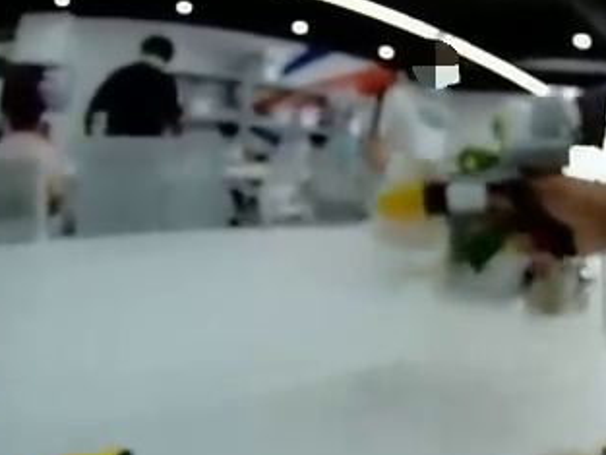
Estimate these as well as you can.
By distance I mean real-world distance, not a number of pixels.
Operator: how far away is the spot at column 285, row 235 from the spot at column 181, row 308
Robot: 594 mm
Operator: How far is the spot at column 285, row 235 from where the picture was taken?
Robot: 1185 mm
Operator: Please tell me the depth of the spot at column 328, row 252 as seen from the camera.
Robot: 1039 mm
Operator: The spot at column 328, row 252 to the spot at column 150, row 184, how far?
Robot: 533 mm
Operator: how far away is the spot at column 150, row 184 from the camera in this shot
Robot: 1103 mm
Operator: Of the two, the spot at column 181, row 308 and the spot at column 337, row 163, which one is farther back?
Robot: the spot at column 337, row 163
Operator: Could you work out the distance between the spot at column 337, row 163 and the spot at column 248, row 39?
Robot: 3131 mm
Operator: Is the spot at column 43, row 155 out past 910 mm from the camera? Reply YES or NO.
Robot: YES
